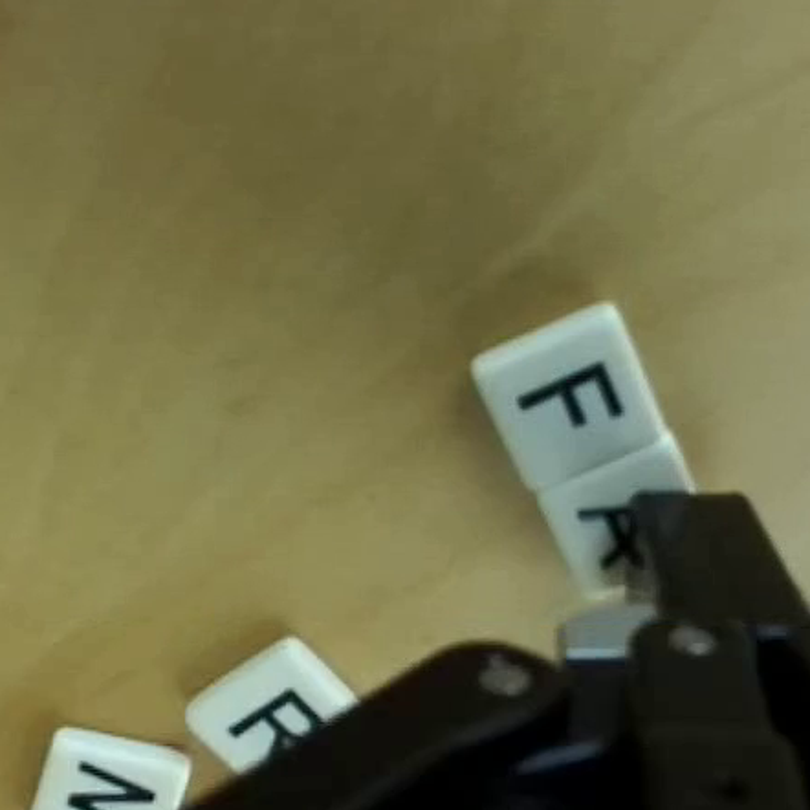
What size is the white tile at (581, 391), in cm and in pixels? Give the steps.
True span: about 1.8 cm
Opposite edges: (497, 428), (640, 366)
Span in the image = sqrt((640 - 497)^2 + (428 - 366)^2) = 156 px
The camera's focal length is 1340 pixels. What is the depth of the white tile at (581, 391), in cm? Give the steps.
Depth = focal length * true span / span in the image = 1340 * 1.8 / 156 = 15.5 cm
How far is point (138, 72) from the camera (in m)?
0.142
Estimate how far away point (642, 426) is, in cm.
16.2
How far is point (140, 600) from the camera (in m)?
0.172
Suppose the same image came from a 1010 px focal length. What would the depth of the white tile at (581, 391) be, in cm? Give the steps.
Depth = focal length * true span / span in the image = 1010 * 1.8 / 156 = 11.7 cm
